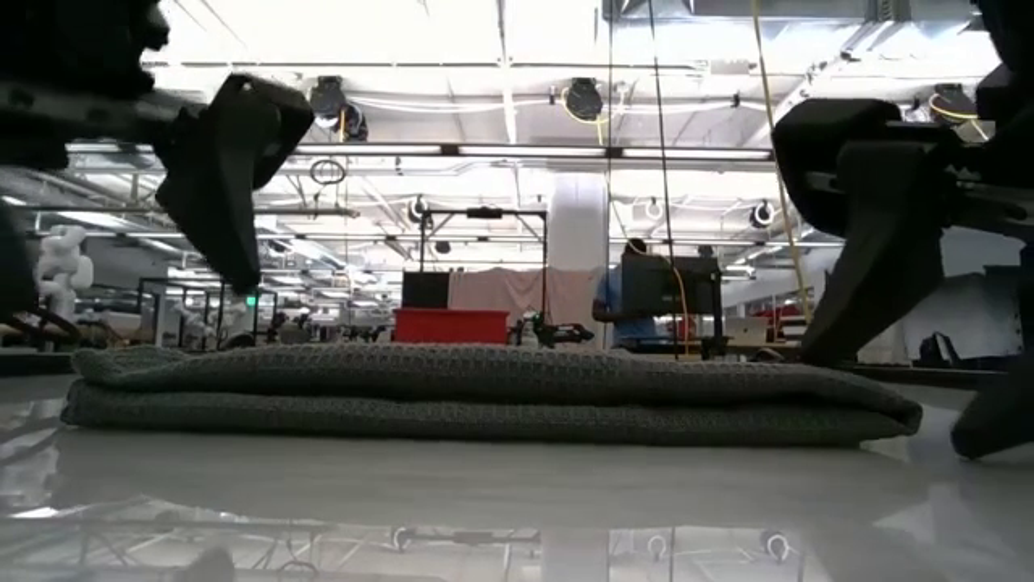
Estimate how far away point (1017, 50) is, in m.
0.150
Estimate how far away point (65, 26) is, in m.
0.178
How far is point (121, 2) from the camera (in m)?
0.189
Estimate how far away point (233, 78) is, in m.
0.221
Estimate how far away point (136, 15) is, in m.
0.187
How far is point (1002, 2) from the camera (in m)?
0.140
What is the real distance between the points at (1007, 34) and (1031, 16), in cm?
0.9
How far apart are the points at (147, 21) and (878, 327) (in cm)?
27.3
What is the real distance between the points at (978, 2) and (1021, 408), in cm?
10.7
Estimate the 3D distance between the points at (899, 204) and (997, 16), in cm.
5.4
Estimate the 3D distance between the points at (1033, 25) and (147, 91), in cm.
28.7
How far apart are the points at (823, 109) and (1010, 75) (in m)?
0.053
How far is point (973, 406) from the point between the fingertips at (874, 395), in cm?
2.3
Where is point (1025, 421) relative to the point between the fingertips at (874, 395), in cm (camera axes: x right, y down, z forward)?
2.0, 0.2, -2.2
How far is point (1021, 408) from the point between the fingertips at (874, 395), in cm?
3.0
